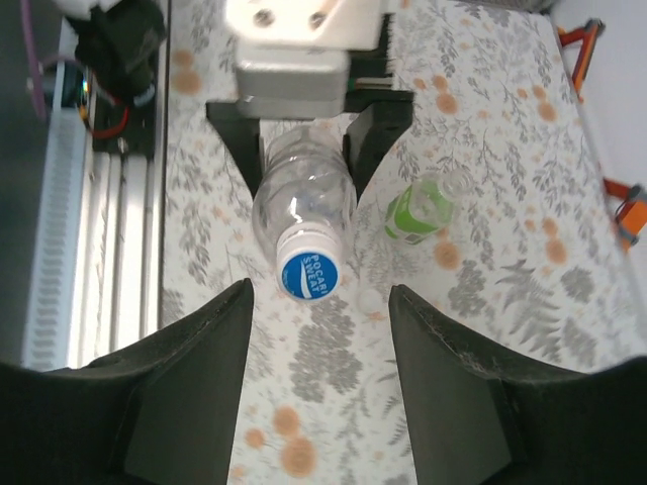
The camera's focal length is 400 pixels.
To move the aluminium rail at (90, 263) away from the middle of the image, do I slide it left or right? left
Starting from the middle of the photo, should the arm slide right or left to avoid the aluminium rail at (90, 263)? right
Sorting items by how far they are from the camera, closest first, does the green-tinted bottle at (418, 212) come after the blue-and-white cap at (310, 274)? yes
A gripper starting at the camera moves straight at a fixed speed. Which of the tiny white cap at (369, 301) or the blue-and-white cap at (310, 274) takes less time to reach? the blue-and-white cap
